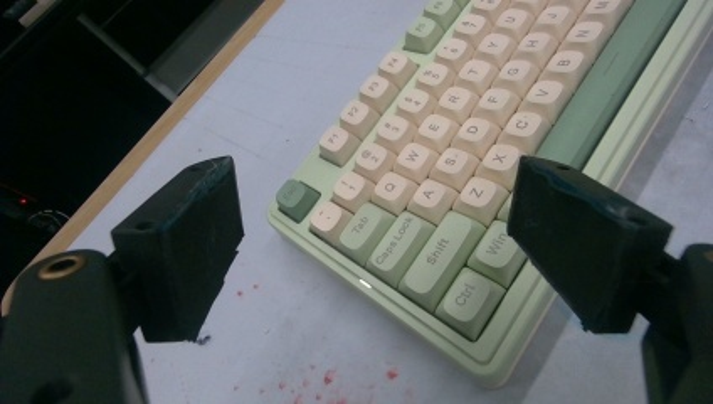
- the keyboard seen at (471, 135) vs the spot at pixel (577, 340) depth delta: 3.1 cm
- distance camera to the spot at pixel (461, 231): 14.7 cm
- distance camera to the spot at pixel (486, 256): 13.9 cm
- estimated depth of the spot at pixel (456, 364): 13.6 cm
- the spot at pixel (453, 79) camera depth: 19.3 cm
